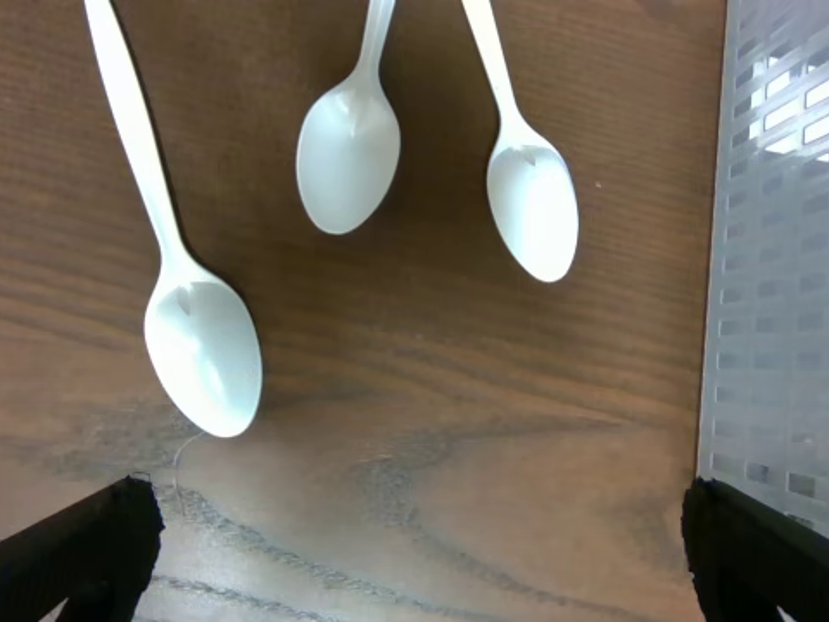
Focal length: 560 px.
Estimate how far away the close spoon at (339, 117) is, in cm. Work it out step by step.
True size ≈ 3.3 cm
Edge pixels: (306, 117), (394, 117)
Size in the image = 394 - 306 = 88 px
Depth = focal length * true size / size in the image = 560 * 3.3 / 88 = 21.0 cm
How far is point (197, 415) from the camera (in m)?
0.20
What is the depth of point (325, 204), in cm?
21.0
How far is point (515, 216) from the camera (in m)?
0.23
